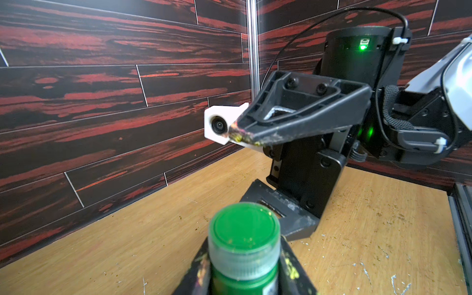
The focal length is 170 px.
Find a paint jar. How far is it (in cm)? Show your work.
Position in the image: (246, 228)
Endpoints: (208, 248), (280, 248)
Size in pixels = 280 − 208 = 72 px
True size ≈ 3.0 cm
Depth = focal length × true size / size in pixels = 170 × 3.0 / 72 = 7.1 cm
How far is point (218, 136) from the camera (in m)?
0.169
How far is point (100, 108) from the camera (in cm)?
42.2
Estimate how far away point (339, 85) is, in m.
0.101
